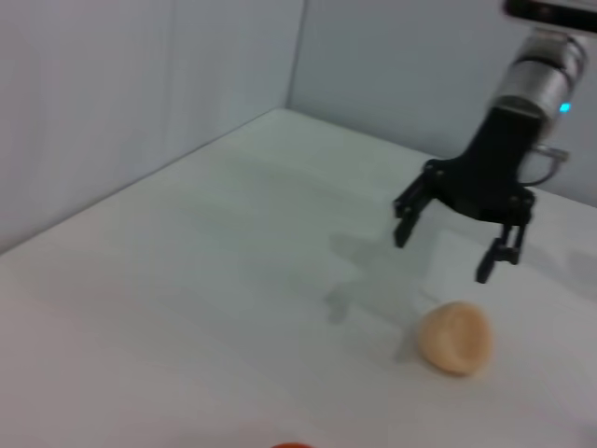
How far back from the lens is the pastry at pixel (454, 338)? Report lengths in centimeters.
44.5 cm

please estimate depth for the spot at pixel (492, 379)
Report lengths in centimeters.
45.5 cm

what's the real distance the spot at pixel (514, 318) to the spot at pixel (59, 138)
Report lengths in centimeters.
43.7 cm

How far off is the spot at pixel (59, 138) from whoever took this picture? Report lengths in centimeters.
47.9 cm

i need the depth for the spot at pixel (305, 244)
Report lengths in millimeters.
573 mm

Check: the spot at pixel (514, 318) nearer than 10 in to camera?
No

